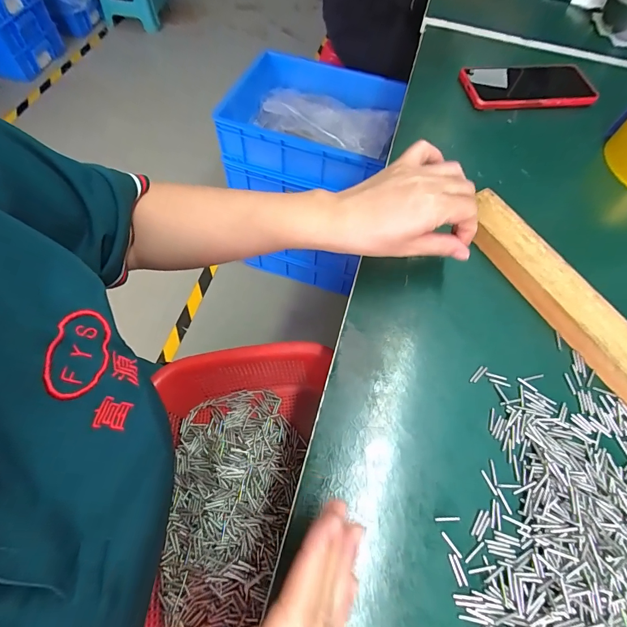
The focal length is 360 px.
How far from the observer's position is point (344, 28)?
1.014 m

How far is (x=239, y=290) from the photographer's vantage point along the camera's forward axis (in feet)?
3.924

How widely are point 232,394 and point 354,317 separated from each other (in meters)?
0.183

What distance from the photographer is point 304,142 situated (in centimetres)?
73.8

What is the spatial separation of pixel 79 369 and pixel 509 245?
1.121ft

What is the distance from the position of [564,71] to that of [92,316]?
0.612 metres

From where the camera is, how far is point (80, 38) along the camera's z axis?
67.69 inches

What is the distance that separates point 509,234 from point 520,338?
96 mm

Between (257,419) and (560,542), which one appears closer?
(560,542)

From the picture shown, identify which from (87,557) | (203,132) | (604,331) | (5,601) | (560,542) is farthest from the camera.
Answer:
(203,132)

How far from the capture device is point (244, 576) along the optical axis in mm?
307

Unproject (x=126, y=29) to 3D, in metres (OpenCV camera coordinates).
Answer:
(-0.927, -1.409, 1.807)

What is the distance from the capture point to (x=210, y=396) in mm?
411

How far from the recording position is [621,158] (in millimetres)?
425

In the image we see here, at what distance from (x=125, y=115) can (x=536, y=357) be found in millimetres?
2118

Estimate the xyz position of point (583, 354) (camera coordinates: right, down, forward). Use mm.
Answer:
(225, 34, 305)

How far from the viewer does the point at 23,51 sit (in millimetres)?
1477

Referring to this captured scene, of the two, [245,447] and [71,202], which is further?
[245,447]

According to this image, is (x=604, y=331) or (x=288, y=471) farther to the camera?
(x=288, y=471)

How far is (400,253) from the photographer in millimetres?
296

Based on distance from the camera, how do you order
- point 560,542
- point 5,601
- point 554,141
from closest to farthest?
1. point 5,601
2. point 560,542
3. point 554,141

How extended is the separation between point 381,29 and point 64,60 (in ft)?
5.031

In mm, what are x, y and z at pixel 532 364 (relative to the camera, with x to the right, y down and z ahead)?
(182, 42, 303)
